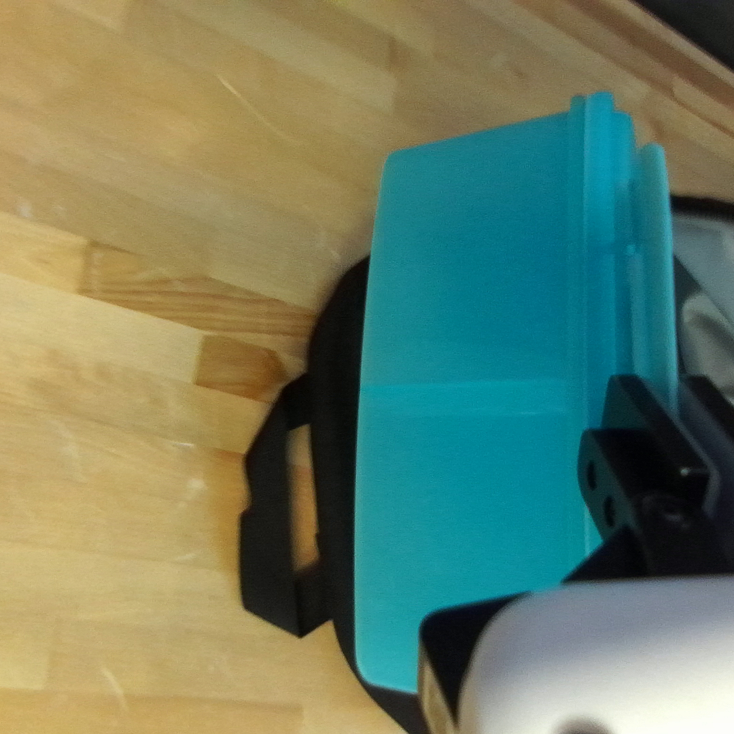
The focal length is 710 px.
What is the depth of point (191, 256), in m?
0.36
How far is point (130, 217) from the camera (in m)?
0.35
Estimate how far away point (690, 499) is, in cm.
11.8
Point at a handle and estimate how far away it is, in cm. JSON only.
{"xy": [278, 590], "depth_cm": 34.5}
